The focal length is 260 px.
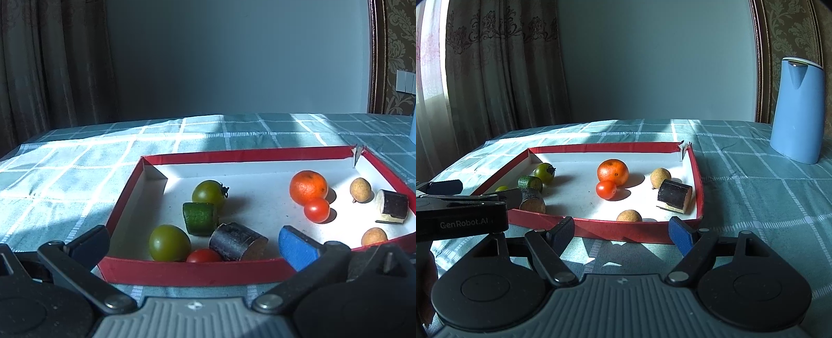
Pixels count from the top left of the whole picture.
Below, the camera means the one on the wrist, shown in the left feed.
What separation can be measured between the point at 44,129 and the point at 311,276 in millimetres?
1007

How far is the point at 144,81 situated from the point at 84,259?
4.039 feet

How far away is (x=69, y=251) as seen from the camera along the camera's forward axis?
0.295 feet

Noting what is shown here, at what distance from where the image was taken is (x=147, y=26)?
1.08 m

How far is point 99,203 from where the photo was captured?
0.30m

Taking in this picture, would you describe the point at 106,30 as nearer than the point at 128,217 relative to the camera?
No

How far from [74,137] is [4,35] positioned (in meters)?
0.51

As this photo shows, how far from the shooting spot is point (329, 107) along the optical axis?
1046mm

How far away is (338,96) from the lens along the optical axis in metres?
1.01

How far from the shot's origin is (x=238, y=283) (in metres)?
0.18

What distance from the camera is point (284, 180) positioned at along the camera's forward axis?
328mm

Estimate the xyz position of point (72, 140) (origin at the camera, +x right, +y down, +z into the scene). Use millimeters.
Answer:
(-296, -61, 509)

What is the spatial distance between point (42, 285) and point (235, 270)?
0.455 feet

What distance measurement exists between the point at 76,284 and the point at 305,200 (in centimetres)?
24.5

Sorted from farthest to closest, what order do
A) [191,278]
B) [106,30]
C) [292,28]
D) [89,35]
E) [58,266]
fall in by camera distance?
[106,30]
[89,35]
[292,28]
[191,278]
[58,266]

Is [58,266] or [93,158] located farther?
[93,158]

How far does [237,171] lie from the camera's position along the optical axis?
34.4cm

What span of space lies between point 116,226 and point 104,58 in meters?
1.20

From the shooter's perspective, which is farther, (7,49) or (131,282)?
(7,49)

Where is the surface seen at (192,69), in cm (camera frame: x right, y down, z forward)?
(-6.9, -45.9, 113.0)

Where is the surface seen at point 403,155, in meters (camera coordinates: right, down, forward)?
(0.370, -0.022, 0.382)

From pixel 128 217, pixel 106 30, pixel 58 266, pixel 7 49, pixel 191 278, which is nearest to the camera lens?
pixel 58 266

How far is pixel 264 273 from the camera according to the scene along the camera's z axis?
17.6cm
